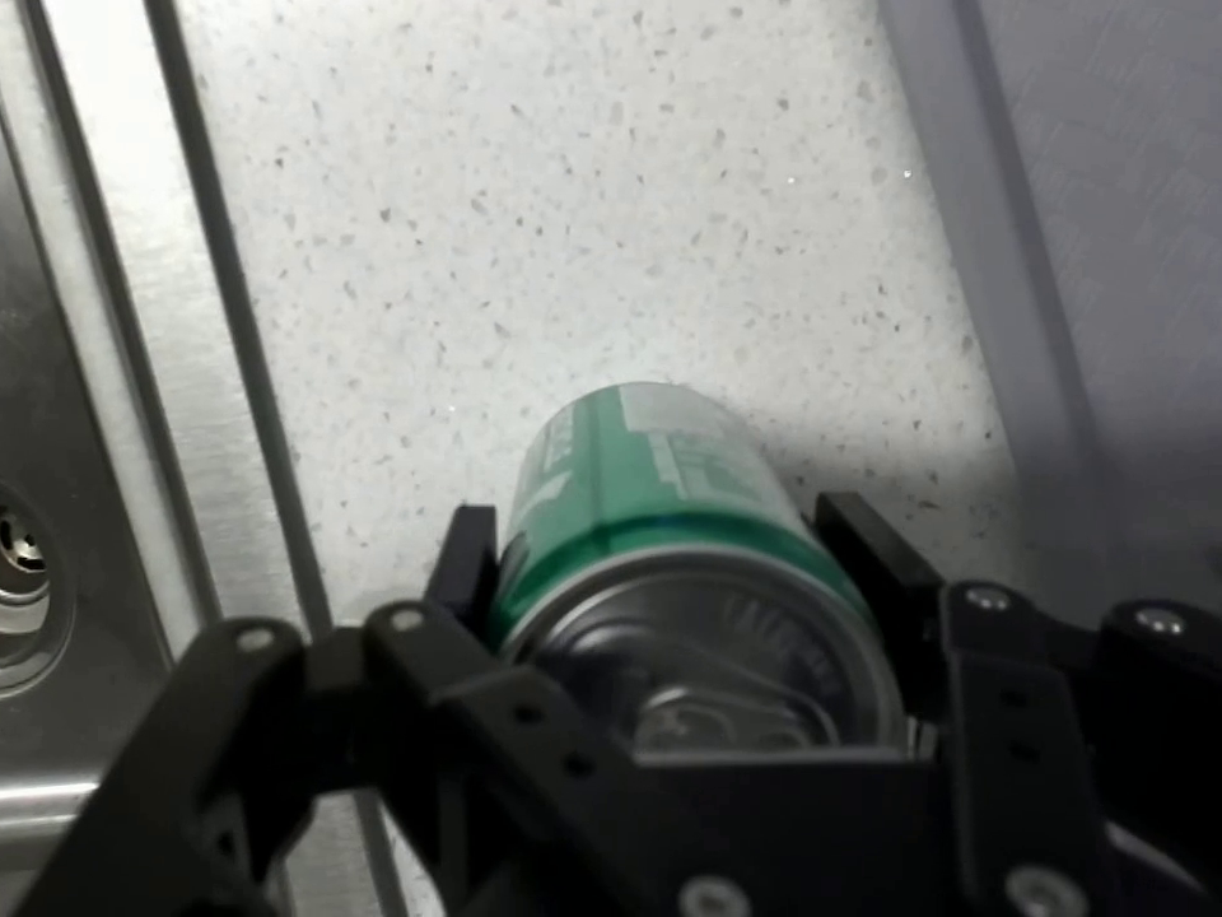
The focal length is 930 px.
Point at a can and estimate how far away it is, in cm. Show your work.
Location: (681, 603)
Opposite edges: (499, 582), (833, 559)
Apparent size = √((833 − 499)² + (582 − 559)²) = 335 px
Actual size ≈ 4.7 cm
Depth = focal length × actual size / apparent size = 930 × 4.7 / 335 = 13.0 cm
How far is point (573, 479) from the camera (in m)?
0.155
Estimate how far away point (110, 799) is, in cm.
9.1
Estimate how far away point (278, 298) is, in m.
0.227
